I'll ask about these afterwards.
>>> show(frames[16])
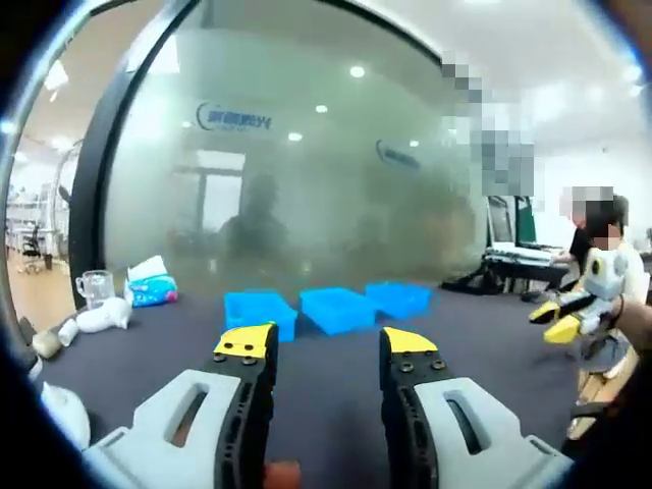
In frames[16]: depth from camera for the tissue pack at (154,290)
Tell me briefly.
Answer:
14.2 in.
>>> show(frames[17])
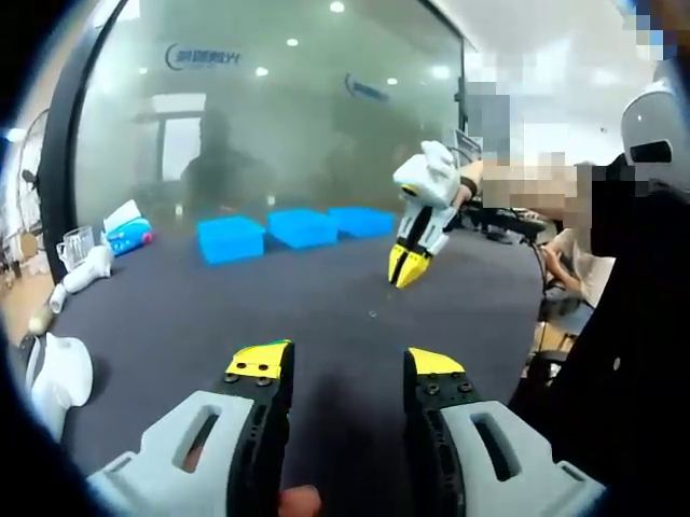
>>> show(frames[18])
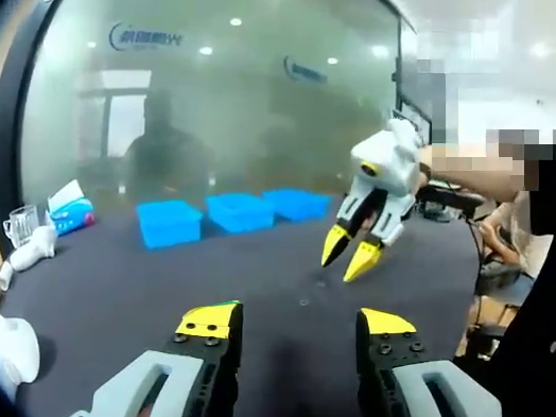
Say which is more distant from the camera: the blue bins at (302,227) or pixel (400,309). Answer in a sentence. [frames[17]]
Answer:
My answer is the blue bins at (302,227).
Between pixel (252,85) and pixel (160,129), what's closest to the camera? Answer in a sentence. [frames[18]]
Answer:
Pixel (160,129) is nearer the lens.
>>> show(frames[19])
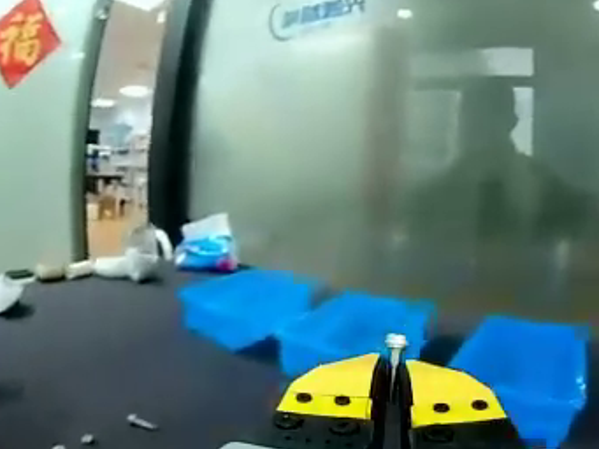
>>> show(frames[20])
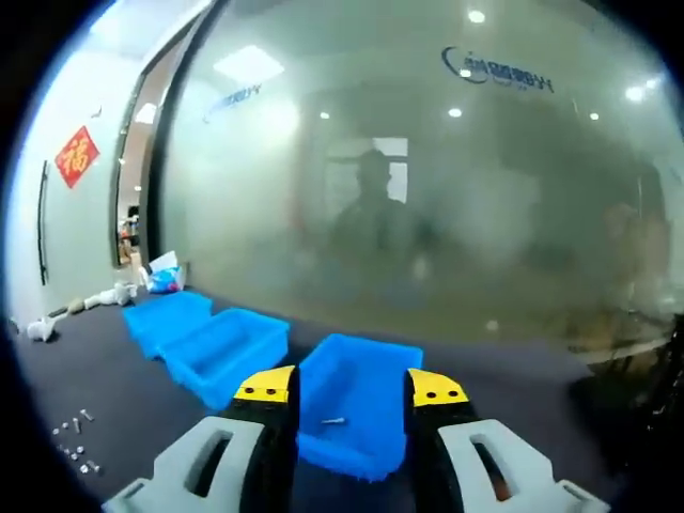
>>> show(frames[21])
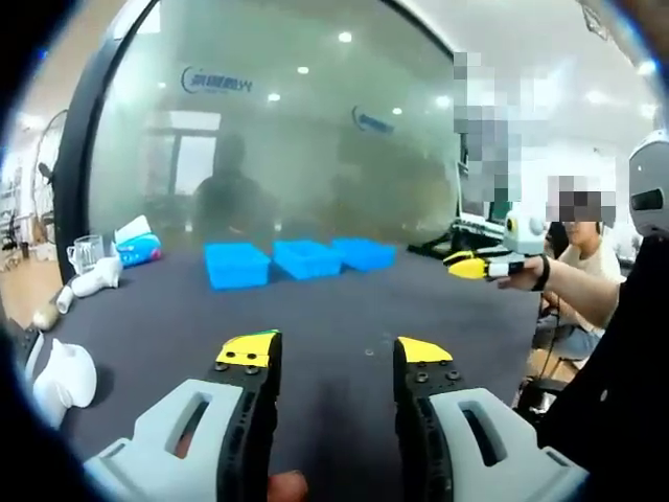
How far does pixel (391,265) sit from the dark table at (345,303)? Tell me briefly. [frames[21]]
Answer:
Approximately 11.8 in.
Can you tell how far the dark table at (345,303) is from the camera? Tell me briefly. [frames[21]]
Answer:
About 14.6 in from the camera.
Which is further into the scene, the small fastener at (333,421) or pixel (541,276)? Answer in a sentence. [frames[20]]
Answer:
Pixel (541,276) is the more distant one.
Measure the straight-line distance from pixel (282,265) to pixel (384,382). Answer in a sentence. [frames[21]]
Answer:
That's roughly 14.7 in.
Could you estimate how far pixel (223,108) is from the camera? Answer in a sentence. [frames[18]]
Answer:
The depth is 25.8 in.
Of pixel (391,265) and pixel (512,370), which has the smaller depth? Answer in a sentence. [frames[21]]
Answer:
Pixel (512,370) is the nearer one.
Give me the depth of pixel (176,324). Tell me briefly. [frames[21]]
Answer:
Close to 8.9 in.
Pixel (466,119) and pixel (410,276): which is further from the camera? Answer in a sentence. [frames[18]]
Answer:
The more distant is pixel (466,119).
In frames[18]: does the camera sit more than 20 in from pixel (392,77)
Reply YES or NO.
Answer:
YES
